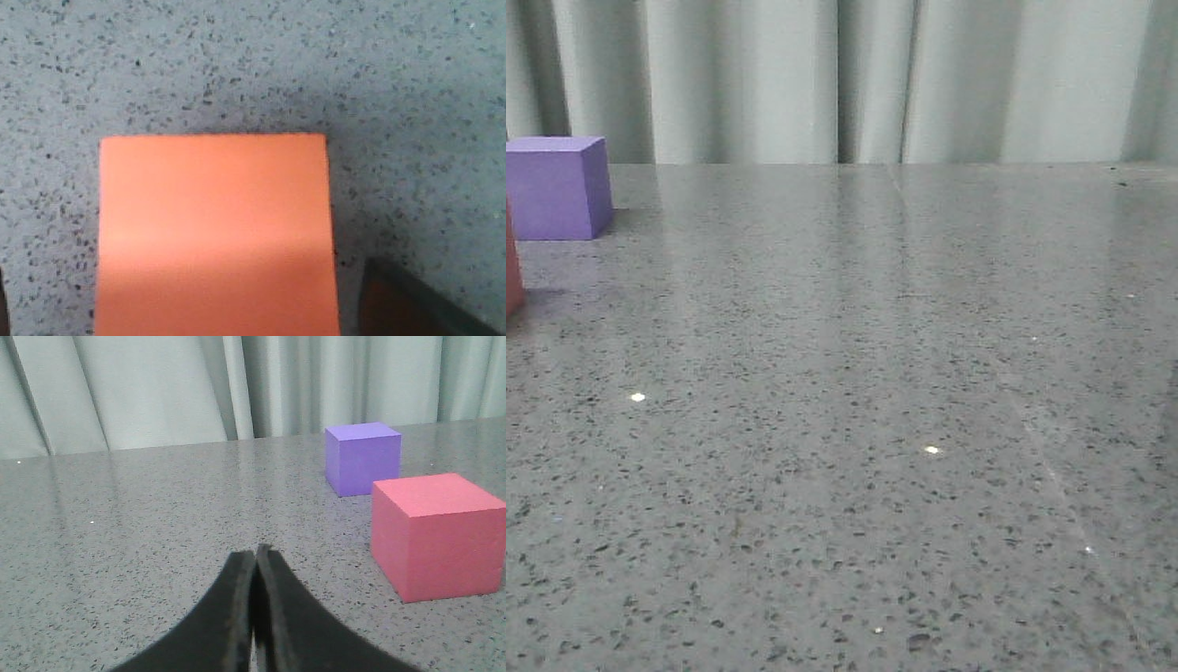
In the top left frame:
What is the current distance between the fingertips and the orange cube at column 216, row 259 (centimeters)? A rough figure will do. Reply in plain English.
The orange cube at column 216, row 259 is located 2 centimetres from the end effector's fingertips.
